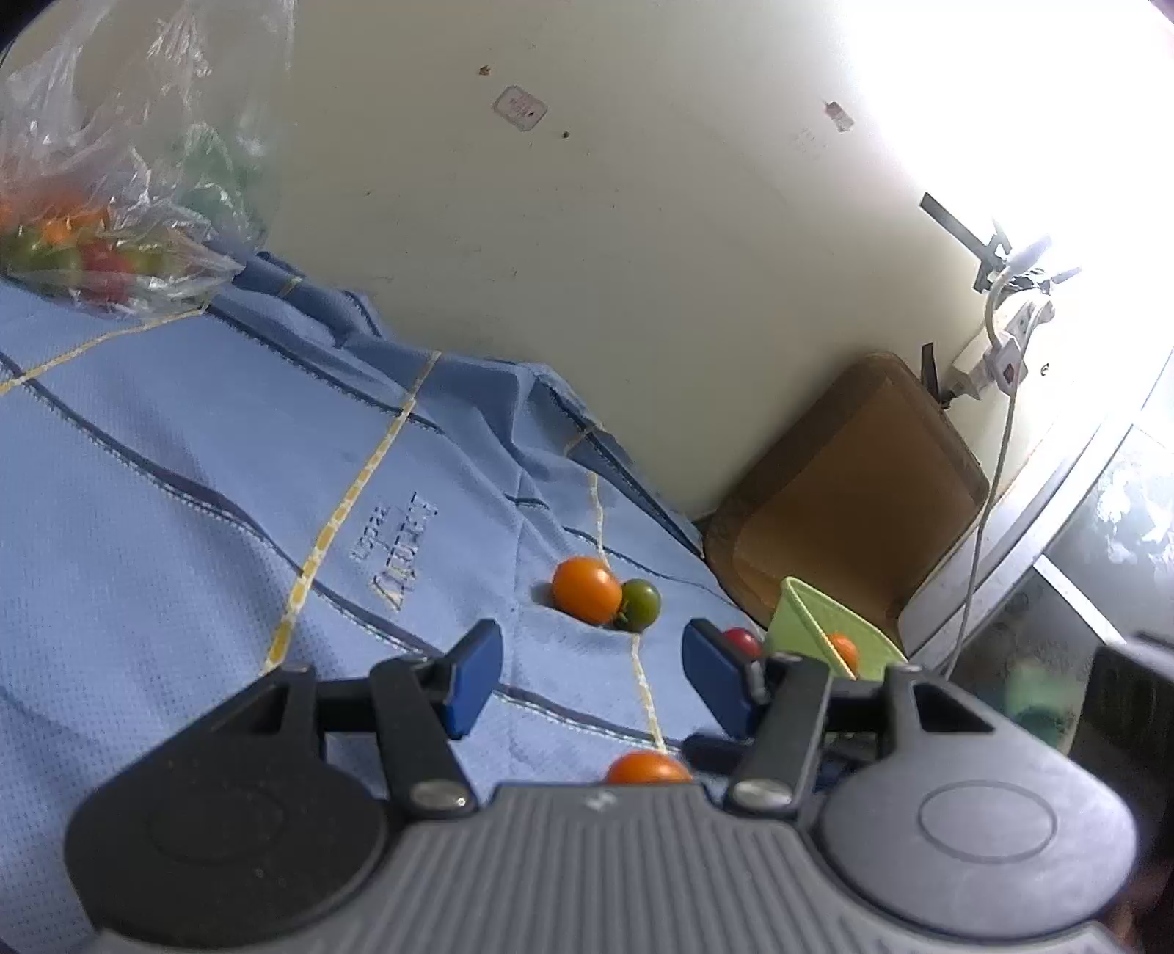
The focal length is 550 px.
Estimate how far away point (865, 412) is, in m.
0.467
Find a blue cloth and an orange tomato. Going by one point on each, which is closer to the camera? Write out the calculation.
Blue cloth: at (177, 465), depth: about 15.4 cm
Orange tomato: at (585, 588), depth: about 25.4 cm
Depths: 15.4 < 25.4
Closer to the camera: blue cloth
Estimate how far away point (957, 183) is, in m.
0.382
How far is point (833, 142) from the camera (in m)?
0.351
